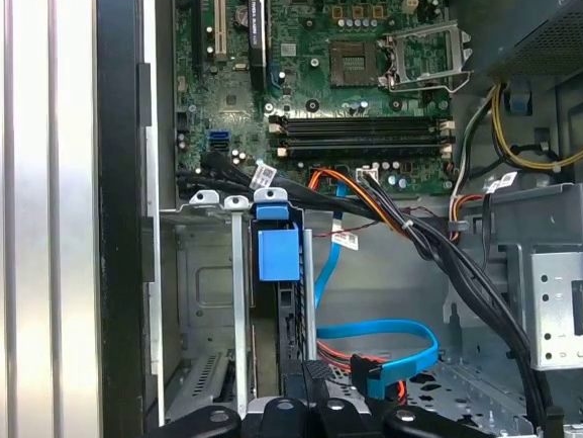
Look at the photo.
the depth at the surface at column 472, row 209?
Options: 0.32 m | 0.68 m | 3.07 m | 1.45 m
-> 0.32 m
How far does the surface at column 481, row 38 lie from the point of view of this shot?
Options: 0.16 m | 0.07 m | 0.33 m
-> 0.33 m
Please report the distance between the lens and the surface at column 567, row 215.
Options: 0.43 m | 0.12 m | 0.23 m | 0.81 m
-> 0.23 m
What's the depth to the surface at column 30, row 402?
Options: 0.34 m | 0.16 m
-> 0.34 m
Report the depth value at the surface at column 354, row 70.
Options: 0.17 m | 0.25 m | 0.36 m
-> 0.36 m
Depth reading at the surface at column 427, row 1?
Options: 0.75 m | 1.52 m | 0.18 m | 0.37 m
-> 0.37 m
